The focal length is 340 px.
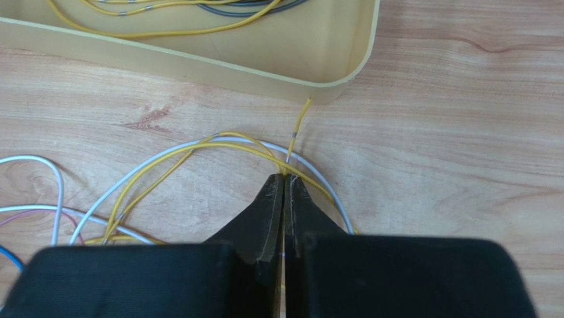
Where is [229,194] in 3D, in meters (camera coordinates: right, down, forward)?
(-0.025, 0.017, 0.160)

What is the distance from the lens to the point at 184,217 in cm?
16.2

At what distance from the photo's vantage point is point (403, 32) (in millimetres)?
151

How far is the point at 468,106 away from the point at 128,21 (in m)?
0.165

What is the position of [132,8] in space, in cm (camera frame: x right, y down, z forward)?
(-7.3, -7.3, 16.0)

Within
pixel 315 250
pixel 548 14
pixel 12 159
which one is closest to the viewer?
pixel 315 250

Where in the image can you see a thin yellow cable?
(298, 120)

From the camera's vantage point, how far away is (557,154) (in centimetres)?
14.7

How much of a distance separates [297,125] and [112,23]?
10.4 centimetres

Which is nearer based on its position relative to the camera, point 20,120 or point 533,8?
point 533,8

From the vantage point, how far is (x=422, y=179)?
15.2 cm

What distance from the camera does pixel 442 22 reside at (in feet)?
0.491

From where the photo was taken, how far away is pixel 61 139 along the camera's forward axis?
0.166 metres

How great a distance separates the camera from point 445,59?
0.150 meters

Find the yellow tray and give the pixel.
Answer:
(188,57)

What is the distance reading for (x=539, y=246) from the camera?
0.149m

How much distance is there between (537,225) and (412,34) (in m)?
0.102

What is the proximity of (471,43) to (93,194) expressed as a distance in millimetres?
192
